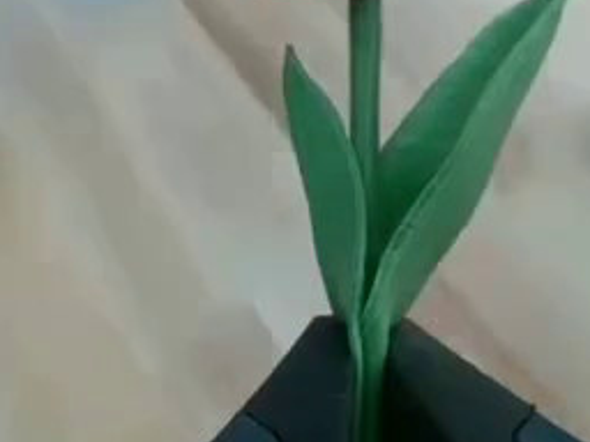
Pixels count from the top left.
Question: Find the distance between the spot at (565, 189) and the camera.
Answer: 22.6 cm.

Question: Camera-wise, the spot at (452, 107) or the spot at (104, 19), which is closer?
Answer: The spot at (452, 107).

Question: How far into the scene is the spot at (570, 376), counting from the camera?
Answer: 21.1 cm.

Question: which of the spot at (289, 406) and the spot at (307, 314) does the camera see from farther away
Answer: The spot at (307, 314).

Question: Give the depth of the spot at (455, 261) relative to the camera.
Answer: 22.9 cm.

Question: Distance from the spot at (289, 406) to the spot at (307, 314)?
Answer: 16.2 cm.

